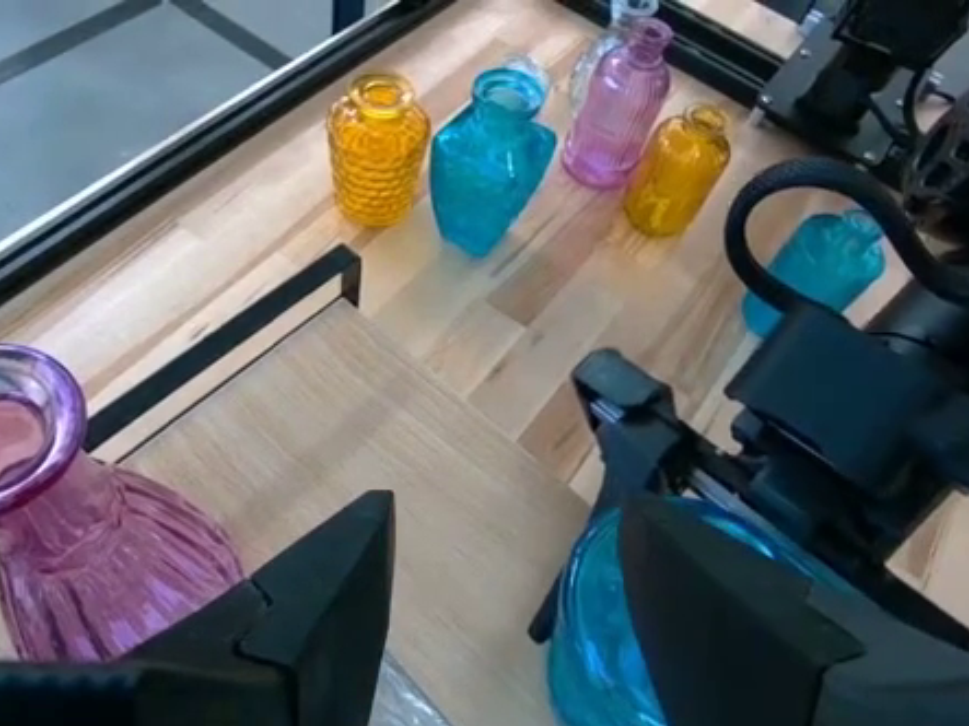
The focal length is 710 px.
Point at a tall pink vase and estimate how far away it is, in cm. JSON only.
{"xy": [631, 79], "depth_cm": 53.2}
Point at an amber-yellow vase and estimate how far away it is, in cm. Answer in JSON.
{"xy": [377, 121], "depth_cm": 46.9}
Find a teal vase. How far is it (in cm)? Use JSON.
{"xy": [495, 149], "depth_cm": 45.8}
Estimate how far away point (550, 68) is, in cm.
67.5
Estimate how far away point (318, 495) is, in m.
0.274
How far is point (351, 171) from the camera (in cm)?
49.8
